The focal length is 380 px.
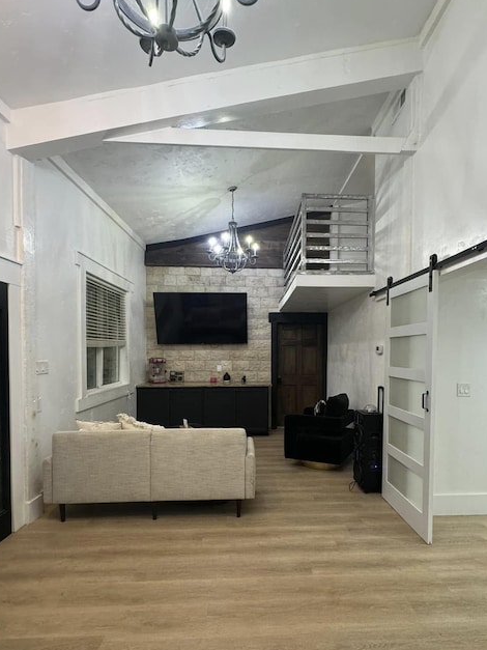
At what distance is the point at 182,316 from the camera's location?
7347 mm

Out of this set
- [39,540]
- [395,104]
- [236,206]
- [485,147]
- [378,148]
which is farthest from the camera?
[236,206]

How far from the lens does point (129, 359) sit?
634 centimetres

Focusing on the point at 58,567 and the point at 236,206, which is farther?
the point at 236,206

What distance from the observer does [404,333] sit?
11.2 feet

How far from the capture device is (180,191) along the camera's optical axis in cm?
539

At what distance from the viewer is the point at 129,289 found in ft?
21.0

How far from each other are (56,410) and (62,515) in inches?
41.0

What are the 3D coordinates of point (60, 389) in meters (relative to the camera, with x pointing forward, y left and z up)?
(4.00, 1.86, -0.68)

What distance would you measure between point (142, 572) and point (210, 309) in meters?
5.25

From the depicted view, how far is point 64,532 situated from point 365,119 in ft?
17.9

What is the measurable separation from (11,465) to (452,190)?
4.13 metres

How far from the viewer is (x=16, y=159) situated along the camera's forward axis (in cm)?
343

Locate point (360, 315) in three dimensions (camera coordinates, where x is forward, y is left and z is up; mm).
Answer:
(5204, -1618, 106)

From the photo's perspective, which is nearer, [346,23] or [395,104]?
[346,23]

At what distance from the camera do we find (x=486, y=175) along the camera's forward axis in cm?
245

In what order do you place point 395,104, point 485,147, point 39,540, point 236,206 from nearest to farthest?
point 485,147 → point 39,540 → point 395,104 → point 236,206

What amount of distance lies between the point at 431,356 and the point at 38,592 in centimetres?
313

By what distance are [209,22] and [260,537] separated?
124 inches

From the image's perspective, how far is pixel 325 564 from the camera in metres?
2.50

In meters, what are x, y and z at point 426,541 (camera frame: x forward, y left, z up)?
(2.75, -1.43, -1.70)

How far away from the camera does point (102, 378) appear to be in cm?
548
